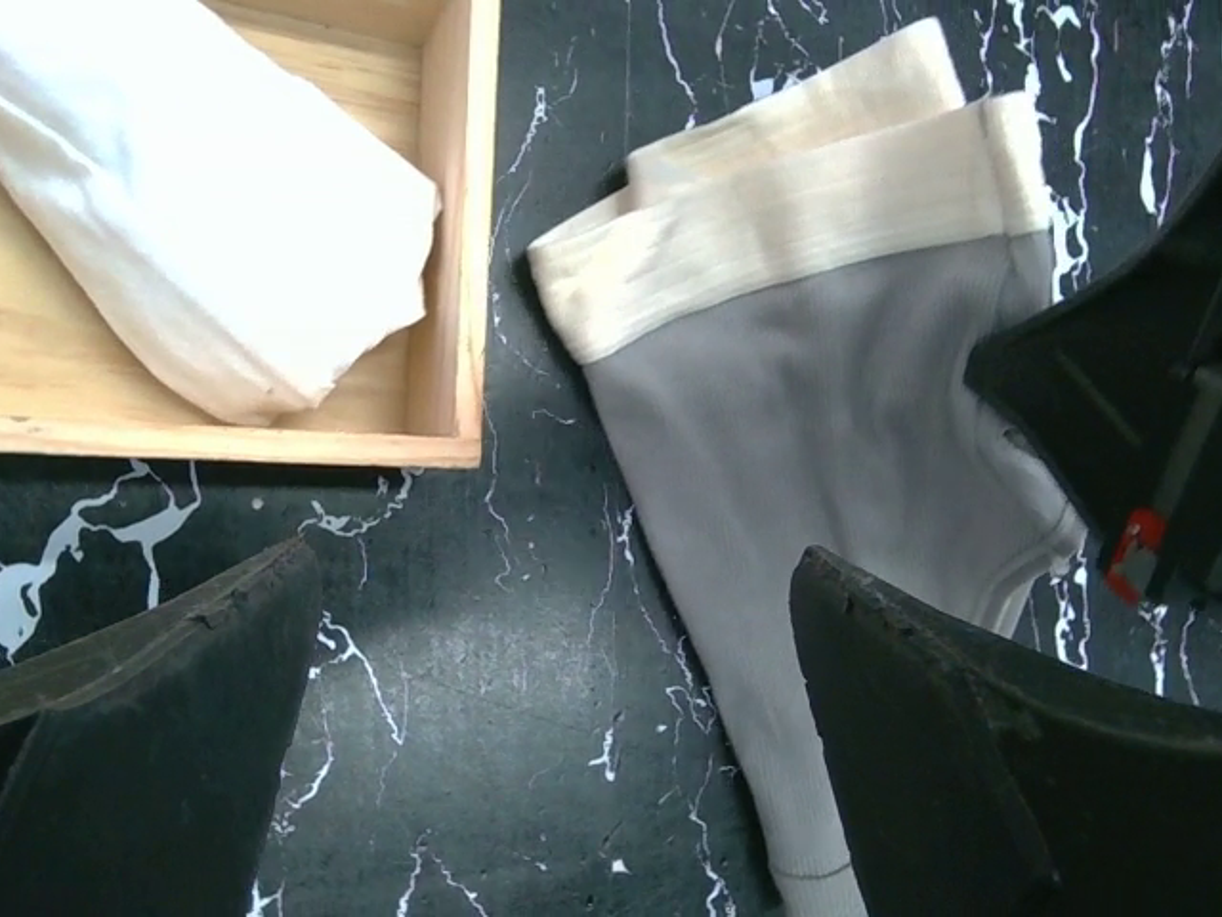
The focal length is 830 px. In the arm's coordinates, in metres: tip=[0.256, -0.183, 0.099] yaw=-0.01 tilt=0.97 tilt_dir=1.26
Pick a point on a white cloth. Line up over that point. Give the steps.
White cloth: at (228, 214)
Spot straight below the gripper: (432, 538)
Offset right in the picture ≈ -0.055 m
Offset up in the picture ≈ 0.067 m
Picture right, in the arm's axes = (cos(yaw), sin(yaw)) = (cos(-0.01), sin(-0.01)) = (1.000, -0.010)
Picture up, in the arm's axes = (-sin(yaw), cos(yaw)) = (0.010, 1.000)
Move = offset right × picture right + offset up × picture up = -0.055 × (1.000, -0.010) + 0.067 × (0.010, 1.000) = (-0.054, 0.068) m
New position = tip + move = (0.256, -0.183) + (-0.054, 0.068) = (0.202, -0.115) m
Length of the move = √((-0.054)² + 0.068²) = 0.087 m
Already lined up (within 0.02 m)? 0.087 ≥ 0.02, so no
